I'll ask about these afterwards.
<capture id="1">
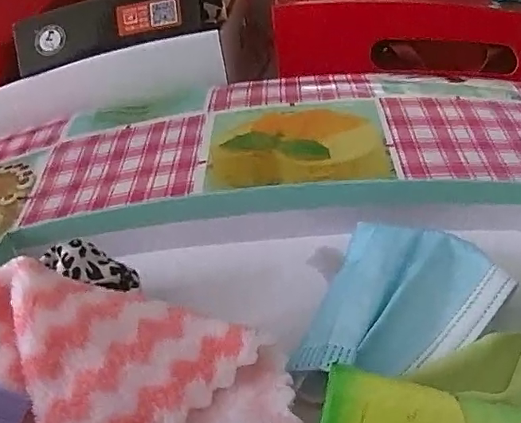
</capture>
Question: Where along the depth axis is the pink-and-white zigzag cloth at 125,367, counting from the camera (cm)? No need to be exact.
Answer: 14 centimeters

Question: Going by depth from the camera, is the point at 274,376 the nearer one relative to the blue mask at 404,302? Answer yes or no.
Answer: yes

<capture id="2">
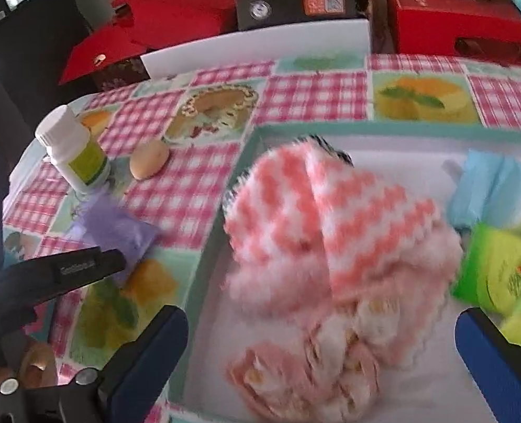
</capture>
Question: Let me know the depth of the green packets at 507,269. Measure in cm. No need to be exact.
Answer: 14 centimeters

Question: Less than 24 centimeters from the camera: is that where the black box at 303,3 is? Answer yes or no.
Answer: no

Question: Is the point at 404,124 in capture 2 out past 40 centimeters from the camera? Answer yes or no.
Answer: no

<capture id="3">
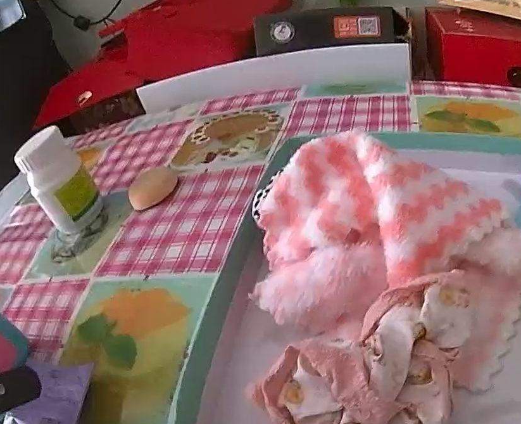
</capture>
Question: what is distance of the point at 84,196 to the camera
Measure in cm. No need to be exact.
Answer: 36 centimeters

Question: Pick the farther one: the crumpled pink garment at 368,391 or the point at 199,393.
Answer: the point at 199,393

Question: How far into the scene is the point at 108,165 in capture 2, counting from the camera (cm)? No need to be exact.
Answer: 36 centimeters

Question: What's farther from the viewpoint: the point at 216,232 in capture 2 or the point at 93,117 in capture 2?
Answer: the point at 93,117 in capture 2

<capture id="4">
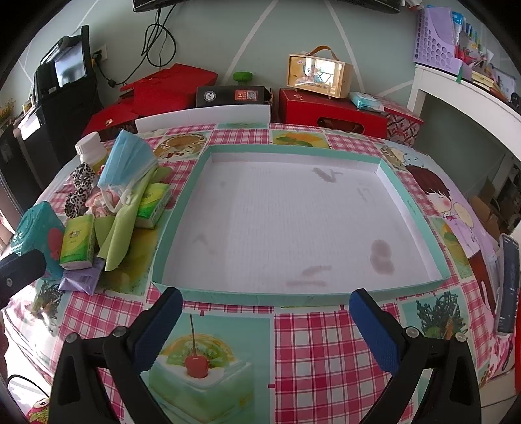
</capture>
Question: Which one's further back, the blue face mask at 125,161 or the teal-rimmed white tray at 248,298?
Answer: the blue face mask

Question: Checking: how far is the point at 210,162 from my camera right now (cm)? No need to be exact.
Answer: 29 centimeters

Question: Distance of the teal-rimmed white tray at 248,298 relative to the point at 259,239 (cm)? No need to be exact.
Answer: 7 centimeters

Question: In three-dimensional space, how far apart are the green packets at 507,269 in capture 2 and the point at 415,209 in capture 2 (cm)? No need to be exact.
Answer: 7 centimeters

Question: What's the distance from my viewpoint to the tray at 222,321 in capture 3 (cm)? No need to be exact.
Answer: 20 centimeters

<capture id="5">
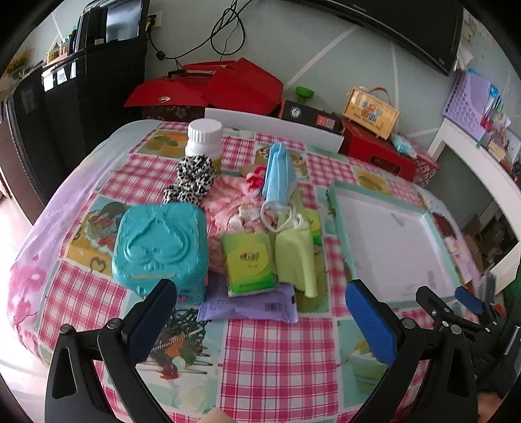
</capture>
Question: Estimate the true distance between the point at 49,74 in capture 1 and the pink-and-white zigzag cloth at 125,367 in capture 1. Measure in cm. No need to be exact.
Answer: 39 centimeters

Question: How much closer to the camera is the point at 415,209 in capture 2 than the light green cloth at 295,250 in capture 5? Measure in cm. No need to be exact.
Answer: 6 centimeters

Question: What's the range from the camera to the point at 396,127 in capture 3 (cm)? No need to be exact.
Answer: 34 centimeters

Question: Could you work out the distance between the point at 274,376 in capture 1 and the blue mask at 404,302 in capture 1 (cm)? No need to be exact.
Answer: 6 centimeters

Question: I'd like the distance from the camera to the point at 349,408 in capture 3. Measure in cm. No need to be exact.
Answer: 13 centimeters

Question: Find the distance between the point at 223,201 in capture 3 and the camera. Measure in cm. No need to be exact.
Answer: 32 centimeters

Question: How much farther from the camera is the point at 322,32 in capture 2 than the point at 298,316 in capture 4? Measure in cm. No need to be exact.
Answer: 26 centimeters

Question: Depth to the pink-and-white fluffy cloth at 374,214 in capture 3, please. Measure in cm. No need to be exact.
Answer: 18 centimeters

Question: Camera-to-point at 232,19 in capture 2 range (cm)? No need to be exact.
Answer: 46 centimeters

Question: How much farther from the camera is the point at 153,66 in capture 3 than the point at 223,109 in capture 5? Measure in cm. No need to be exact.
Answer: 9 centimeters

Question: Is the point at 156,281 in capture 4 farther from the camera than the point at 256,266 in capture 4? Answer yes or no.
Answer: no

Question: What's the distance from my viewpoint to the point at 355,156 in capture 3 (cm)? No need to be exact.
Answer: 19 centimeters

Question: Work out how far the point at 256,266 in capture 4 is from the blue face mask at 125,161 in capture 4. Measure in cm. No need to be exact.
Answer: 22 centimeters

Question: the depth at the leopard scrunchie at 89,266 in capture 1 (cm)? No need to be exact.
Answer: 20 centimeters

